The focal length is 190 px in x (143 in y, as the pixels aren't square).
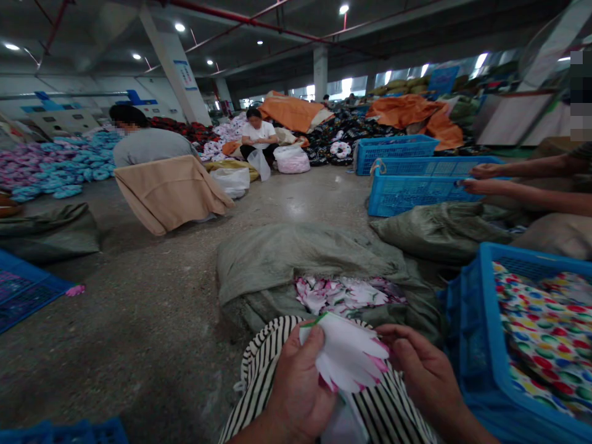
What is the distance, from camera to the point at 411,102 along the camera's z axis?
2718mm

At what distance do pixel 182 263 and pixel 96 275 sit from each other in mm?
508

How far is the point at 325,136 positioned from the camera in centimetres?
280.7

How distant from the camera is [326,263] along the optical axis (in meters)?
0.843

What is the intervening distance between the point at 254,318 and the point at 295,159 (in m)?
2.210

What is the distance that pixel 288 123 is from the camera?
301.4cm

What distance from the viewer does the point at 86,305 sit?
905 mm

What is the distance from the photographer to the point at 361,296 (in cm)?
72.7

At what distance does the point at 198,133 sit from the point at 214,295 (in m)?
4.152

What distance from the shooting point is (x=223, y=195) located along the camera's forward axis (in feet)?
4.341

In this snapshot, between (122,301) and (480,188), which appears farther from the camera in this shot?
(122,301)

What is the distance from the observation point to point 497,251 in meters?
0.591

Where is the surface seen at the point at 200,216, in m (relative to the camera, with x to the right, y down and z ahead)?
(-0.710, -0.057, 1.341)

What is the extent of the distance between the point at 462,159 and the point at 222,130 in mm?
3931

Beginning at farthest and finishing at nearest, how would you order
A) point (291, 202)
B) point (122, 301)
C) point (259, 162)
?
point (259, 162)
point (291, 202)
point (122, 301)

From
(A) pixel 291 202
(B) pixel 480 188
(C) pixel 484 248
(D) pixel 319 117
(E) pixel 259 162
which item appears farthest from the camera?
(D) pixel 319 117

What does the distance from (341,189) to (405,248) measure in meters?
1.120

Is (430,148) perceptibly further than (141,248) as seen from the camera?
Yes

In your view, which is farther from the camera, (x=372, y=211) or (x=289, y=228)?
(x=372, y=211)

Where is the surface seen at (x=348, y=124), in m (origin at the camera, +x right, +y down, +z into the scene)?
(0.724, -1.804, 2.617)

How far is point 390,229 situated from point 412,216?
143mm

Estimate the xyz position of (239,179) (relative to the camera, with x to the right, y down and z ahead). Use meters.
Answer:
(-0.554, -0.545, 1.776)

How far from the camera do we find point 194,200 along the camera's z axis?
1.238m
